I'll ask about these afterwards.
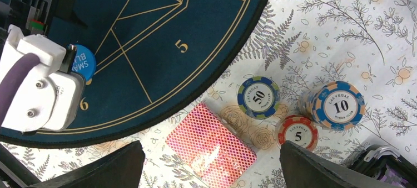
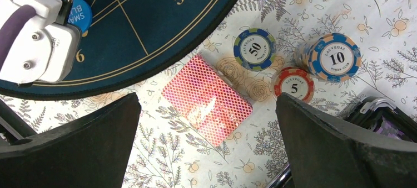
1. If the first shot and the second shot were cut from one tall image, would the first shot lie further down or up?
up
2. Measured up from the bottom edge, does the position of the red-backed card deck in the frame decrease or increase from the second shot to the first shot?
decrease
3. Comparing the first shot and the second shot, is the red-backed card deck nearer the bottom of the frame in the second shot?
no
